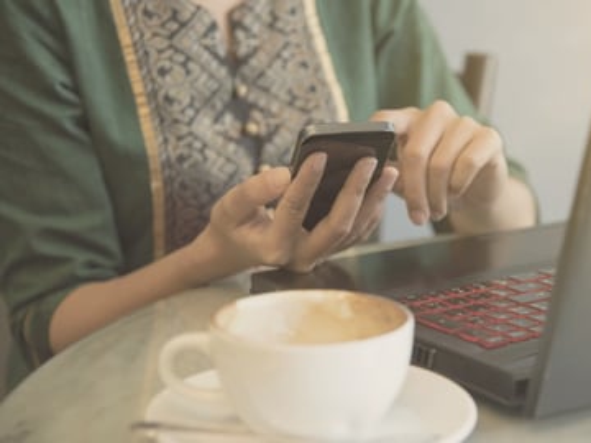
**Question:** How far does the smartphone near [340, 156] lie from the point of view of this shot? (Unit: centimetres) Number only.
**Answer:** 99.2

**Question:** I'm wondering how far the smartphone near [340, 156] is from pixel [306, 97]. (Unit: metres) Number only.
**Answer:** 0.373

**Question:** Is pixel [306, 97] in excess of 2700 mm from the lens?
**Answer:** No.

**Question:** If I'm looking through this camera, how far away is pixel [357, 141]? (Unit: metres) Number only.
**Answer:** 0.982

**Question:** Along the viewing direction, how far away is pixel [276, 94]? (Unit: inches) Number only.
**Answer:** 52.3

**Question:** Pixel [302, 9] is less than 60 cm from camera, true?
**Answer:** No.

